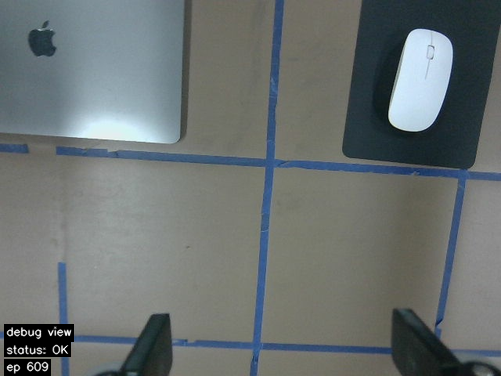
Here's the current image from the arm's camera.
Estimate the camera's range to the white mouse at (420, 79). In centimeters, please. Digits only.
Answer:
39.9
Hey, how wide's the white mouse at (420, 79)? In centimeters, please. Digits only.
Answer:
6.0
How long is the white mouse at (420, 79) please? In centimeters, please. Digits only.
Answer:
11.1
